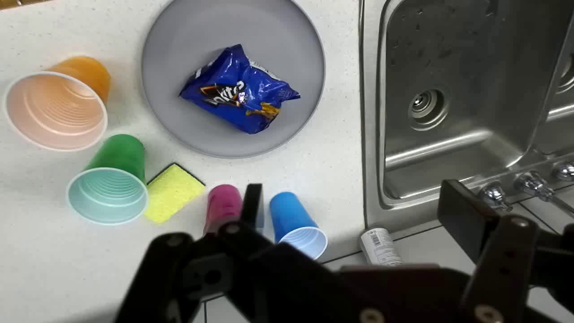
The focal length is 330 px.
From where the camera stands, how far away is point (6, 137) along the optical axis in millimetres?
453

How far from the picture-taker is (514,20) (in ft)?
2.23

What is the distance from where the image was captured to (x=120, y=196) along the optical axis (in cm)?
46.4

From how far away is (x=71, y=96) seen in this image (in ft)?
1.44

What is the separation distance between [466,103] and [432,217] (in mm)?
286

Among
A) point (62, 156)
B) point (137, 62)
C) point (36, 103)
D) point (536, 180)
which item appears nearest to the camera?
point (36, 103)

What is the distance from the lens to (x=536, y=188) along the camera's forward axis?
0.79 meters

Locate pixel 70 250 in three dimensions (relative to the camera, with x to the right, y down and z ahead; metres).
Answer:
(-0.389, 0.164, 0.579)

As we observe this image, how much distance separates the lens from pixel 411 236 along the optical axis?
78.7 cm

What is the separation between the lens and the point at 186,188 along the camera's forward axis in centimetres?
54.8

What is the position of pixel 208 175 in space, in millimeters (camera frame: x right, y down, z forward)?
(-142, 30, 567)

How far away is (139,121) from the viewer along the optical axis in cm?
48.7

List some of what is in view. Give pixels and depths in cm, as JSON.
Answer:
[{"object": "yellow sponge", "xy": [172, 193], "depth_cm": 54.7}, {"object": "magenta cup", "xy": [223, 203], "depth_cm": 53.4}, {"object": "round grey plate", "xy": [170, 41], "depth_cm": 43.7}, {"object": "crumpled blue chip bag", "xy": [237, 91], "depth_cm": 44.1}]

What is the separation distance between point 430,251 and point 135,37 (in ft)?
2.37

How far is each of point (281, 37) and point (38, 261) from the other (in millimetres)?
568

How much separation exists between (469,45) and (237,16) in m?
0.53

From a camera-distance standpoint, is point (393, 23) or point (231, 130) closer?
point (231, 130)

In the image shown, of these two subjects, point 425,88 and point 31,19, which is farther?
point 425,88
